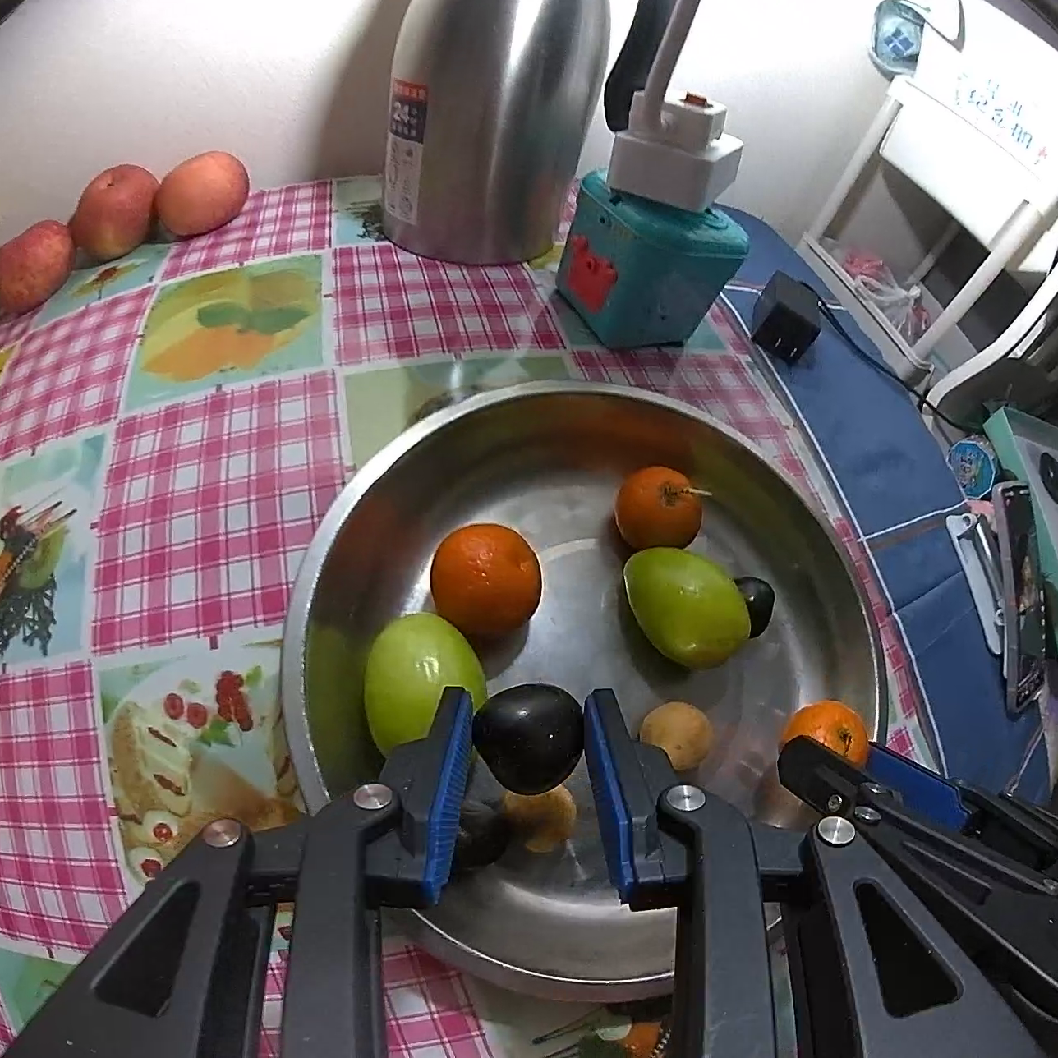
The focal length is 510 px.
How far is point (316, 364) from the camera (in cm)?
21.9
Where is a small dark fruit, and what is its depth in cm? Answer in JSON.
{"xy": [757, 596], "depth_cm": 19.1}
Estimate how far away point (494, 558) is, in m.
0.16
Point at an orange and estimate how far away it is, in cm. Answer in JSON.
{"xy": [483, 566], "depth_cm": 16.0}
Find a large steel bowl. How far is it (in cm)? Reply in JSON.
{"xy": [534, 459], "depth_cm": 20.8}
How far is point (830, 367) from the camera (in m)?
0.31
